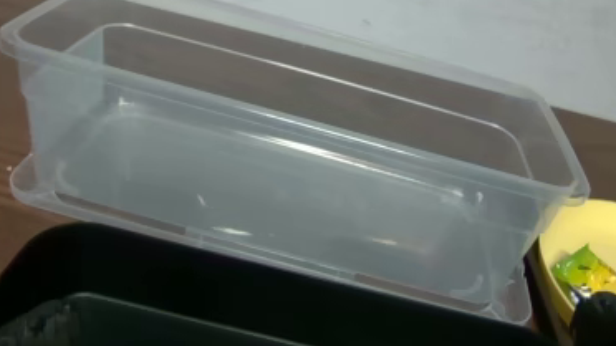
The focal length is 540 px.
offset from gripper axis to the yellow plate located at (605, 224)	right 21.9 centimeters / down 17.3 centimeters
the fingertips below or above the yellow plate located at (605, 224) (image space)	below
